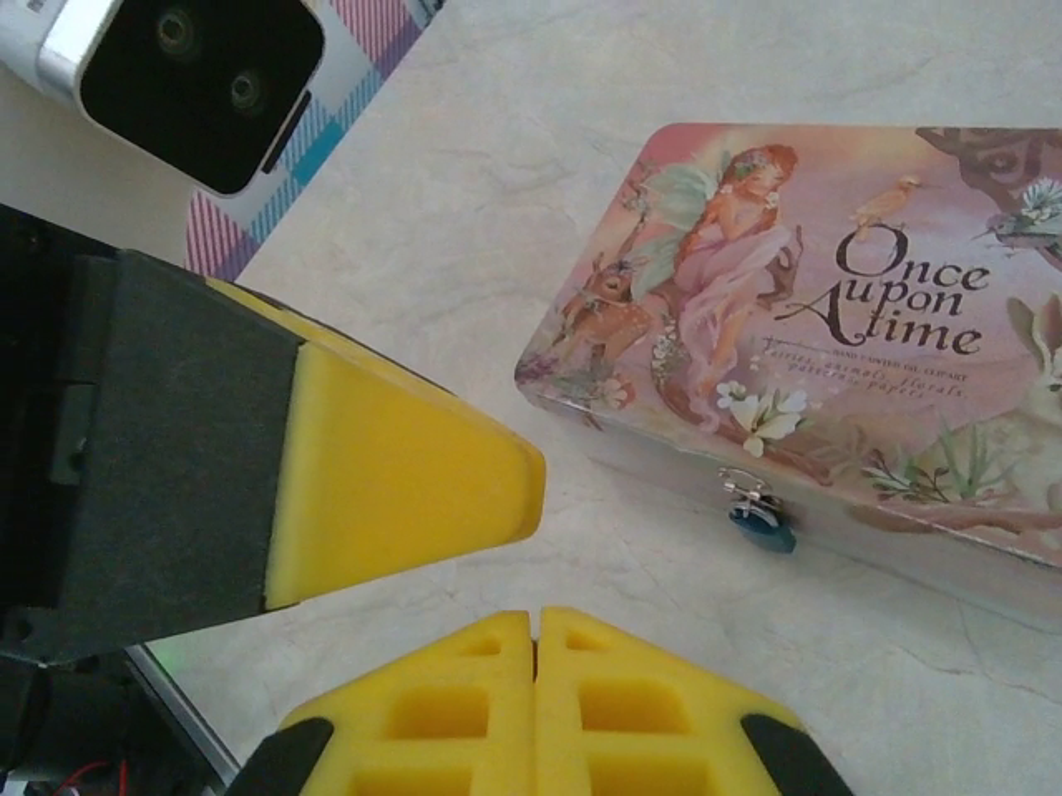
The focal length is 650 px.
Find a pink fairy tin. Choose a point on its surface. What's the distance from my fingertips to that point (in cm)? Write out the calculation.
Where the fingertips would meet: pixel (533, 645), depth ≈ 9.3 cm
Pink fairy tin: pixel (802, 330), depth ≈ 26.8 cm
Forward = object depth - fingertip depth = 26.8 - 9.3 = 17.5 cm
Right of the fingertips ≈ 11.4 cm
Down from the fingertips ≈ -6.4 cm
Distance = √(forward² + right² + down²) = √(17.5² + 11.4² + (-6.4)²) = 21.8 cm
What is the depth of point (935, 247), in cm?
25.9
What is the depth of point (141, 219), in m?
0.127
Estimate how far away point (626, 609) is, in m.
0.331
